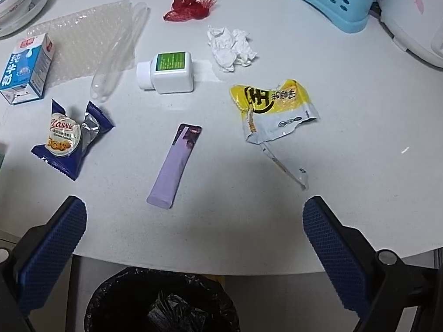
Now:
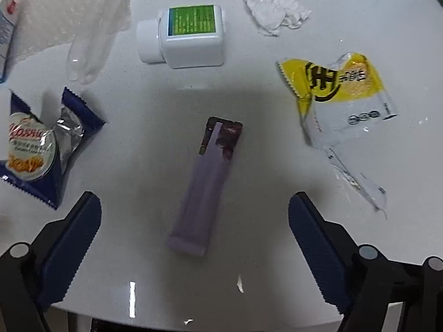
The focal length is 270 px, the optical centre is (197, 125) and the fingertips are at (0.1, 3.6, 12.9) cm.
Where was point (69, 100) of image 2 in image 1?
[91, 109]
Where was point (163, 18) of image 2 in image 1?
[153, 60]
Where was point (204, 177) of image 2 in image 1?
[174, 159]
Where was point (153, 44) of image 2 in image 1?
[147, 77]
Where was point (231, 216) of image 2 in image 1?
[190, 184]
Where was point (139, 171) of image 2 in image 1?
[133, 156]
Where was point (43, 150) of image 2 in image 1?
[72, 137]
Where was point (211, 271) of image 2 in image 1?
[175, 218]
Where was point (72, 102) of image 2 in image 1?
[93, 110]
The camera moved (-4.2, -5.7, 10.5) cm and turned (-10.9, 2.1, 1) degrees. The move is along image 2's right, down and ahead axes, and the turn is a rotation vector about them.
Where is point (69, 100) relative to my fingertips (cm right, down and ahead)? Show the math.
Match in image 1: (91, 109)
Lens distortion: large, but it has little effect on this depth
With the camera's turn undone = (91, 109) rotated by (10.9, -2.1, -1) degrees = (75, 58)
Parallax in y = 58 - 100 = -42 px
Pixels from centre = 58 - 125 = -67 px
Depth = (focal length * move down - pixels from centre * move ahead) / parallax = (270 * (-5.7) - (-67) * 10.5) / (-42) = (-1539 - (-703.5)) / (-42) = -835.5 / (-42) = 19.9 cm
Right of the camera: about -10.3 cm
Down from the camera: about -2.0 cm
From the fingertips = (right, down, depth) - fingertips = (-10.3, -2.0, 19.9) - (0.1, 3.6, 12.9) = (-10.4, -5.6, 7.0) cm
Would the fingertips close on that exact spot? no
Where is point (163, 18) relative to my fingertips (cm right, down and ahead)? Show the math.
Match in image 1: (153, 60)
Lens distortion: small
With the camera's turn undone = (153, 60) rotated by (10.9, -2.1, -1) degrees = (138, 3)
Parallax in x = 138 - 163 = -25 px
Pixels from centre = 138 - 197 = -59 px
Depth = (focal length * move right - pixels from centre * move ahead) / parallax = (270 * (-4.2) - (-59) * 10.5) / (-25) = (-1134 - (-619.5)) / (-25) = -514.5 / (-25) = 20.6 cm
Right of the camera: about -2.7 cm
Down from the camera: about -8.8 cm
From the fingertips = (right, down, depth) - fingertips = (-2.7, -8.8, 20.6) - (0.1, 3.6, 12.9) = (-2.8, -12.4, 7.7) cm
Would the fingertips close on that exact spot? no
